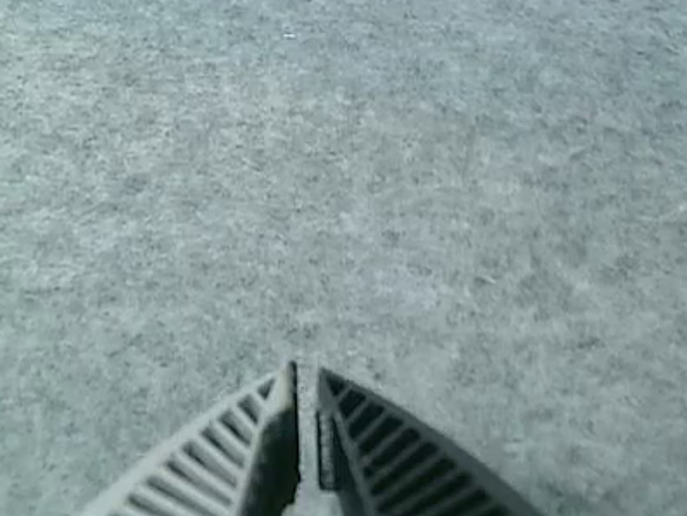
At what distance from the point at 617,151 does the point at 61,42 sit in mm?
223

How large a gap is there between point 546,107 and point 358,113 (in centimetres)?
7.7

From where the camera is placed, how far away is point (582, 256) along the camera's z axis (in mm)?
270

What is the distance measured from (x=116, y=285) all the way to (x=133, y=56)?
0.11 m

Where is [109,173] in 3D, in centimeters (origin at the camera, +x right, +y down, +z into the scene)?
(-8.2, -3.0, 28.0)

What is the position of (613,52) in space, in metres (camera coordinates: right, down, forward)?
(0.117, -0.089, 0.334)

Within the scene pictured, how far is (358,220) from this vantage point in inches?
10.77

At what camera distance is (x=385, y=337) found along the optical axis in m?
0.25

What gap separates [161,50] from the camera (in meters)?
0.32

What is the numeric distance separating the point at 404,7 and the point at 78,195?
163 mm

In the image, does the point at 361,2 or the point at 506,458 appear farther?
the point at 361,2

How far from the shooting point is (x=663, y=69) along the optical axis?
330mm

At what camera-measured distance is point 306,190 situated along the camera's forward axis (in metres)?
0.28

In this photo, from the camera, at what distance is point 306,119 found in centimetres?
30.1

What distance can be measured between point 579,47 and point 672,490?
0.638 feet

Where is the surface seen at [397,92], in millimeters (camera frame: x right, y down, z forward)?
(22, -66, 312)

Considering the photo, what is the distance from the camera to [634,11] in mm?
351

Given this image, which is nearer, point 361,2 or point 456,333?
point 456,333

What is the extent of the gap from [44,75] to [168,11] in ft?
0.19

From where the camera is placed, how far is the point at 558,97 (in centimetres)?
31.5

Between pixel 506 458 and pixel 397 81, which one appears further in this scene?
pixel 397 81
